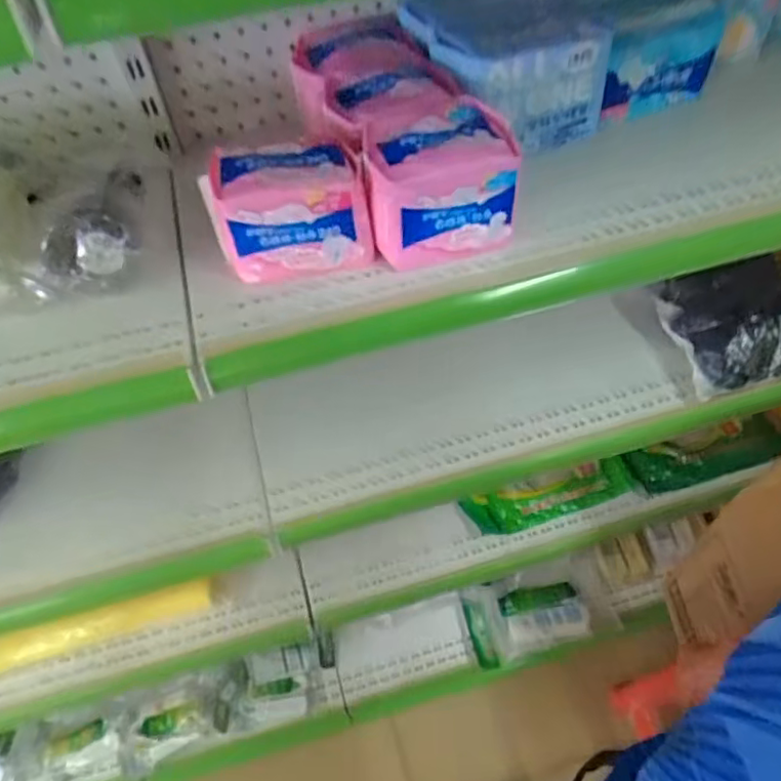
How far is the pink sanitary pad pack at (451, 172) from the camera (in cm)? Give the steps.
Endpoints: (443, 103), (443, 262)
Real span ≈ 13.9 cm
Span in the image = 262 − 103 = 159 px
Focal length ≈ 640 px
Depth = focal length × real span / span in the image = 640 × 13.9 / 159 = 55.9 cm
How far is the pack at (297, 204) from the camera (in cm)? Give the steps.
Endpoints: (205, 207), (368, 207)
Real span ≈ 14.0 cm
Span in the image = 368 − 205 = 163 px
Depth = focal length × real span / span in the image = 640 × 14.0 / 163 = 55.0 cm
